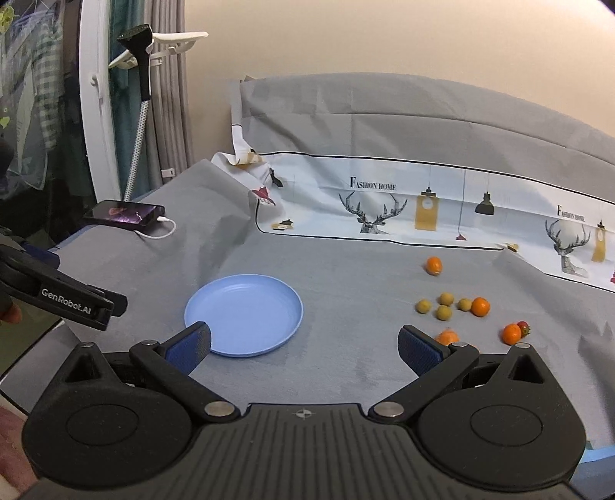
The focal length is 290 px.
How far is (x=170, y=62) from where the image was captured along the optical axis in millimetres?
829

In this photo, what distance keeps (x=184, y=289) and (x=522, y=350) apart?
499 mm

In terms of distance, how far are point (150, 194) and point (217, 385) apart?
40.2cm

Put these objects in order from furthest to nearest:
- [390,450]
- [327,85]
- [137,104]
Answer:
[137,104] → [327,85] → [390,450]

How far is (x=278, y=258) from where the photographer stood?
2.119 feet

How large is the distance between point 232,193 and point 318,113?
0.342 m

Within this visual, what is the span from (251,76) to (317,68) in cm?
25.4

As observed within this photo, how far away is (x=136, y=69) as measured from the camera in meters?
0.702

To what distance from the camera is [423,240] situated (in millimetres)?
677

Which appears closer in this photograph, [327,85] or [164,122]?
[327,85]

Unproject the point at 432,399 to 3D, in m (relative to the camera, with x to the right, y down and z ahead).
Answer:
(0.031, 0.035, 0.060)

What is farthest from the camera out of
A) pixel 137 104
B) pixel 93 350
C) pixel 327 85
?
pixel 137 104

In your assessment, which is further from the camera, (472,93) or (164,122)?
(164,122)

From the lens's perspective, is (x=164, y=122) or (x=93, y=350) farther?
(x=164, y=122)

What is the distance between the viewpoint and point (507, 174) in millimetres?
604

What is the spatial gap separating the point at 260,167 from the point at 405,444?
772mm

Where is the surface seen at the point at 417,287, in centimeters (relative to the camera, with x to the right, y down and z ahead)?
(22.6, 5.9, 55.4)

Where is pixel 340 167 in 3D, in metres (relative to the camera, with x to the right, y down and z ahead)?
(0.094, -0.247, 0.756)

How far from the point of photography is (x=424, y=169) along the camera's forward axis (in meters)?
0.692

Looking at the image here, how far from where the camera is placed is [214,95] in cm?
98.2

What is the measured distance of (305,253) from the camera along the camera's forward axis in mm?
664

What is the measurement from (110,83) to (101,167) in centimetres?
35.8

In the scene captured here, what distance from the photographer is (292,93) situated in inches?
29.23
